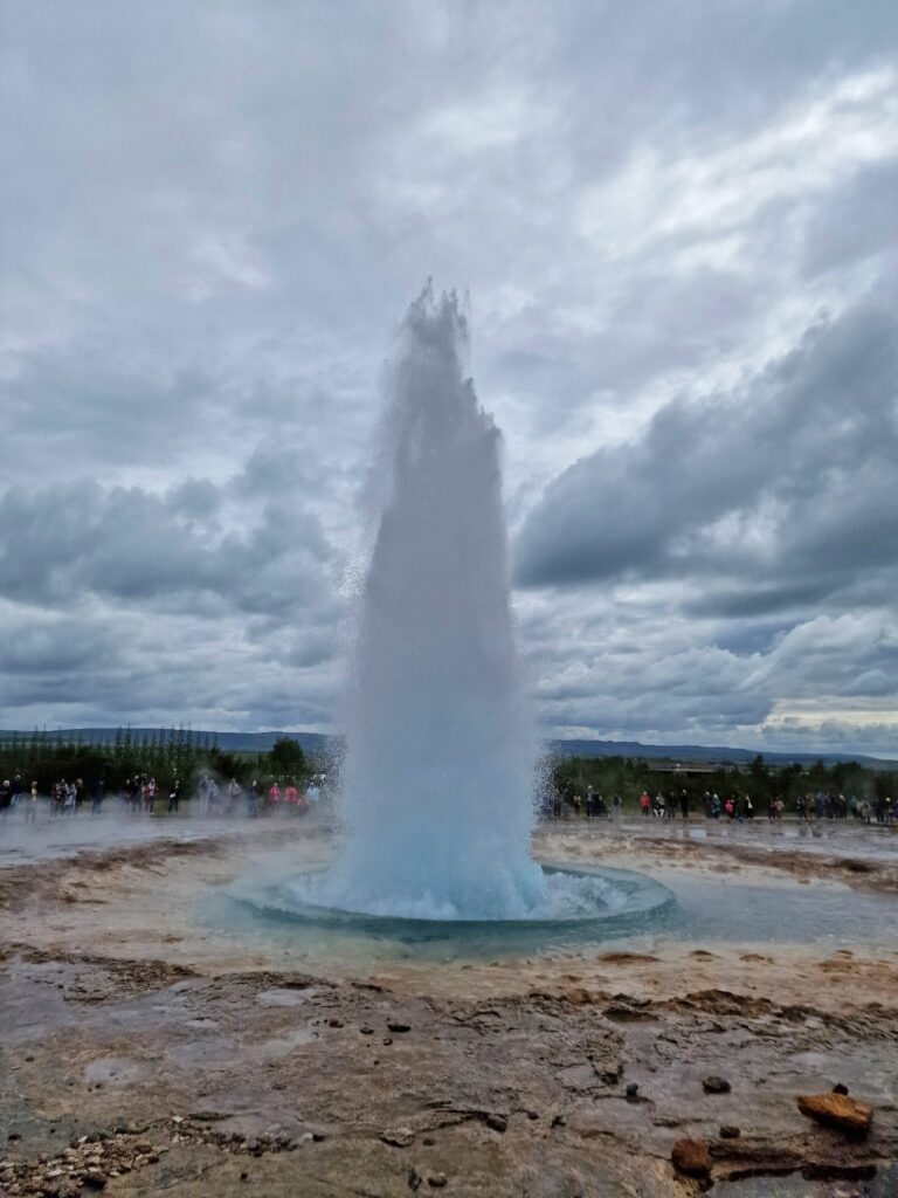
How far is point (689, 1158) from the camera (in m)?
4.195
